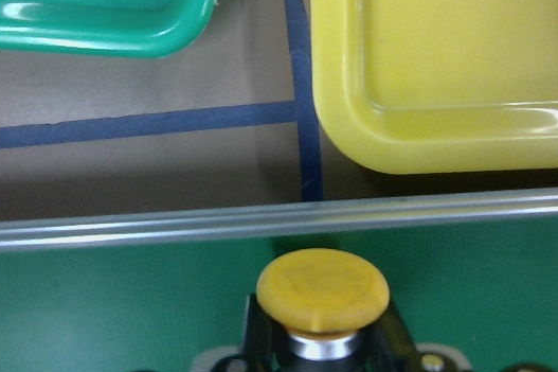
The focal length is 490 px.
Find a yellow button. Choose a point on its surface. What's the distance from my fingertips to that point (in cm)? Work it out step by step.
Where the fingertips would meet: pixel (318, 324), depth ≈ 16.0 cm
Yellow button: pixel (319, 290), depth ≈ 14.4 cm
Forward = object depth − fingertip depth = 14.4 − 16.0 = -1.6 cm
Right of the fingertips ≈ -0.1 cm
Down from the fingertips ≈ -1.6 cm
Distance = √(forward² + right² + down²) = √((-1.6)² + (-0.1)² + (-1.6)²) = 2.3 cm
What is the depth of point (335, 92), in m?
0.198
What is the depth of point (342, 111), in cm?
19.9
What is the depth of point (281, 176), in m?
0.234
